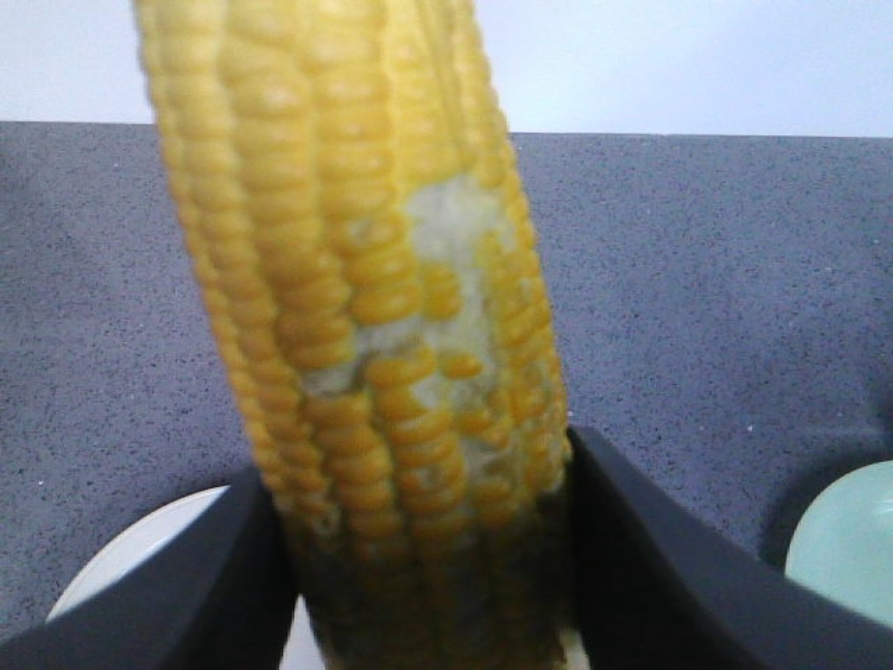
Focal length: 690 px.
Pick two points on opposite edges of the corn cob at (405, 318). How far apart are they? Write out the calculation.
Real size ≈ 4.2 cm
Opposite edges: (226, 366), (542, 283)
Size in the image = sqrt((542 - 226)^2 + (366 - 283)^2) = 327 px
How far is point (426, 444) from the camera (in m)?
0.08
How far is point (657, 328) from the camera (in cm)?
47.6
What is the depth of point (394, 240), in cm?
7.7
